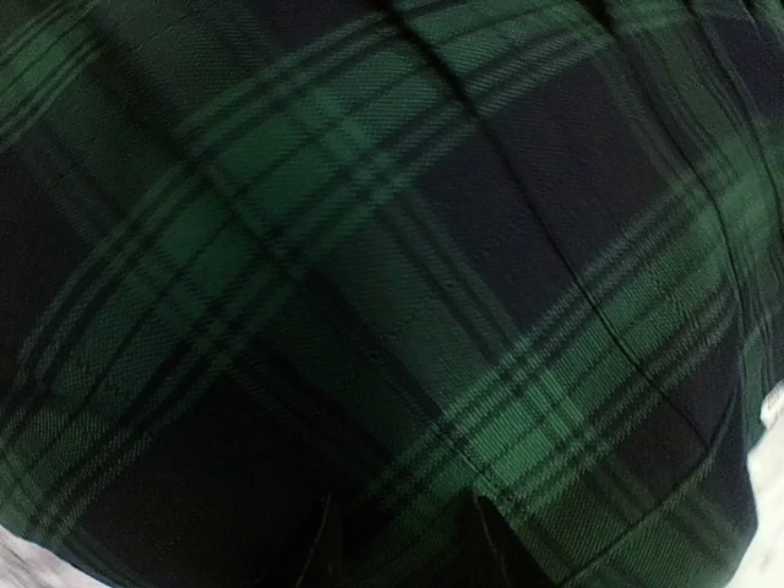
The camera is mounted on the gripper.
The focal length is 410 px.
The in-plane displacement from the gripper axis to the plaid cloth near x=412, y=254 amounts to 0.2 cm right and 5.8 cm up.
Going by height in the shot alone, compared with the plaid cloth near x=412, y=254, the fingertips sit lower.
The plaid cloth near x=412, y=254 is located 6.4 cm from the end effector's fingertips.
